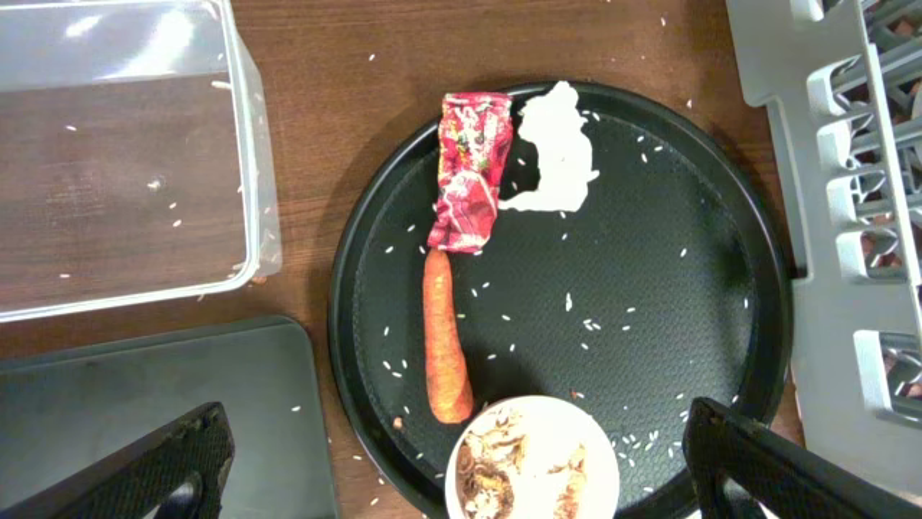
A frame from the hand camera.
<question>To put the round black tray located at (667, 253) at the image centre by sliding the object itself, should it move left or right?</question>
<answer>Left.</answer>
<question>Starting from the middle of the photo, should the arm slide right or left to touch the round black tray located at (667, 253)?</question>
<answer>Right.</answer>
